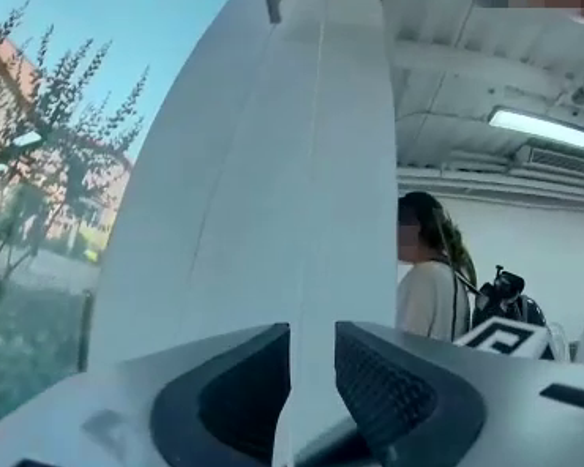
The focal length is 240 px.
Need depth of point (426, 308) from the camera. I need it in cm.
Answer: The camera is 52.0cm from point (426, 308).
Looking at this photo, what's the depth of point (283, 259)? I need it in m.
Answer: Maybe 0.240m.
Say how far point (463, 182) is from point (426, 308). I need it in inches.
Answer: About 90.2in.
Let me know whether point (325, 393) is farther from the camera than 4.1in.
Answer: yes
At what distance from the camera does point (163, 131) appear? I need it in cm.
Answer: Close to 31.2cm.
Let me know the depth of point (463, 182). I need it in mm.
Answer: Close to 2119mm.
